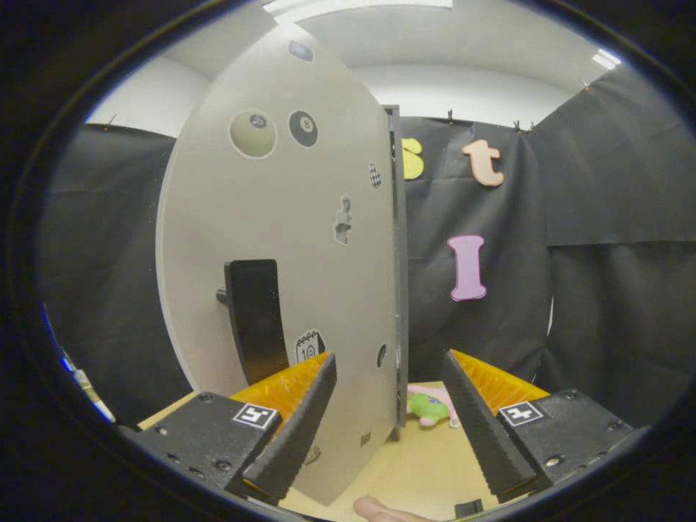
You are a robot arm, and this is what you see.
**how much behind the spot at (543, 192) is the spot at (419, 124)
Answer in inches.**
About 7.1 in.

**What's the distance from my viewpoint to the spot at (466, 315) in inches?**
It's 35.1 in away.

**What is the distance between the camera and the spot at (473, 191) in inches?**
It's about 34.6 in away.

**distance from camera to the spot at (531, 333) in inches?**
30.8 in, roughly.

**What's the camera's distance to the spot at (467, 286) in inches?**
Its depth is about 35.1 in.

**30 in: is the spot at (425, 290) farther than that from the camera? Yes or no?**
Yes

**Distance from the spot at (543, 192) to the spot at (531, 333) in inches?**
approx 30.7 in

